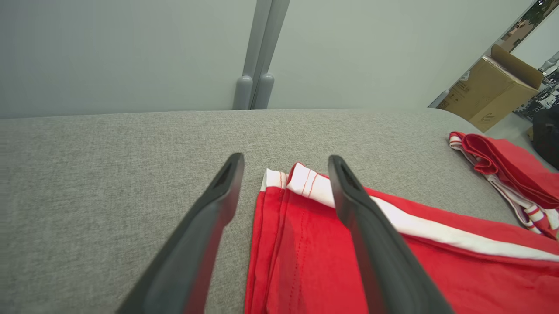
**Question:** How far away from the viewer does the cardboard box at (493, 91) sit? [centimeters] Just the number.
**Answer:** 74.3

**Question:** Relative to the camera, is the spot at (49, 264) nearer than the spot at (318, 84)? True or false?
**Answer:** true

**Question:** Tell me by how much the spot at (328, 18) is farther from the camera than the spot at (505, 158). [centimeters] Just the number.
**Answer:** 18.4

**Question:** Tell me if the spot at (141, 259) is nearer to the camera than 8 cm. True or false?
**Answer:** false

